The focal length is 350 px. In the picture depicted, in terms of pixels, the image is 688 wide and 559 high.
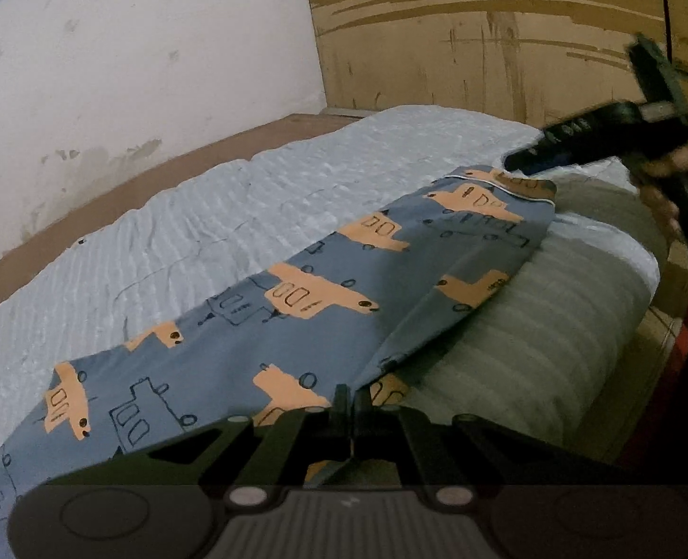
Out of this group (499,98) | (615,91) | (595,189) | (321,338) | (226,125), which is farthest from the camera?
(226,125)

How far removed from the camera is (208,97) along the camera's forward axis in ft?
3.905

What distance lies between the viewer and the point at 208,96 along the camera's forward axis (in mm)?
1189

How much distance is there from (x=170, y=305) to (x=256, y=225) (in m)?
0.132

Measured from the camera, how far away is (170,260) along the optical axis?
0.361 m

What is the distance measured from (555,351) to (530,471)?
122 mm

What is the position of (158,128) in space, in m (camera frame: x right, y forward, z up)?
(-0.713, 1.136, 0.596)

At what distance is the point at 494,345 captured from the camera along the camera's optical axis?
0.172m

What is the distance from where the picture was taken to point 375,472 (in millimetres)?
133

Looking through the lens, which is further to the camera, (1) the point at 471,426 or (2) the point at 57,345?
(2) the point at 57,345

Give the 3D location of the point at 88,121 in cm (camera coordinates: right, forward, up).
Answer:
(-95.0, 95.7, 61.4)

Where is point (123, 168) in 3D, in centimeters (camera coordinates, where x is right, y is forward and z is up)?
(-85.1, 112.5, 45.0)

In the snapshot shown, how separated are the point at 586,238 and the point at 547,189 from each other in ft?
0.269

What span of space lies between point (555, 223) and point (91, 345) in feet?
1.452

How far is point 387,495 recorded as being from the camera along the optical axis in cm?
5.6

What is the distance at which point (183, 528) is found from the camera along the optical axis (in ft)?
0.141

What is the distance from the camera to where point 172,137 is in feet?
3.887

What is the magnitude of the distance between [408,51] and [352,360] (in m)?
1.089

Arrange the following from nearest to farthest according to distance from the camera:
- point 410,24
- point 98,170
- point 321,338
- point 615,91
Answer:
1. point 321,338
2. point 615,91
3. point 410,24
4. point 98,170

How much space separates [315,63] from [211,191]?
1191mm

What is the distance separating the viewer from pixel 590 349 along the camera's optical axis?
0.158 m

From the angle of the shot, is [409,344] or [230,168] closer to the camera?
[409,344]

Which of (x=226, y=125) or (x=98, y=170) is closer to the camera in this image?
(x=98, y=170)
